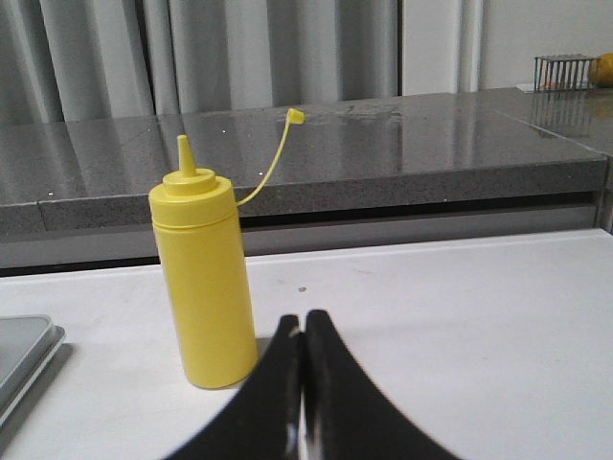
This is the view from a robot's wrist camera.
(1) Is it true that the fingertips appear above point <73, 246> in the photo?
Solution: no
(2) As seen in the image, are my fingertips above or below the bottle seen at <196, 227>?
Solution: below
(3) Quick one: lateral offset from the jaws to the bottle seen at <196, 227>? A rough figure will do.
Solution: left: 0.08 m
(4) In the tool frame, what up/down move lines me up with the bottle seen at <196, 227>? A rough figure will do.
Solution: down: 0.05 m
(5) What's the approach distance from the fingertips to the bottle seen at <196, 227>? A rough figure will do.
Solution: 0.21 m
